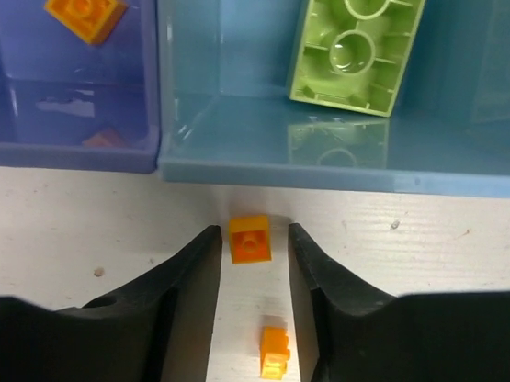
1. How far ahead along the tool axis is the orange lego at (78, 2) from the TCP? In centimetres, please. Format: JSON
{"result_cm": 3.2}
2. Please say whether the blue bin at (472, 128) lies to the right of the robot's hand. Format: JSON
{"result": true}
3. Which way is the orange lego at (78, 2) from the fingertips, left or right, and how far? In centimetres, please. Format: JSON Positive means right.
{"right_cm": -5.2}
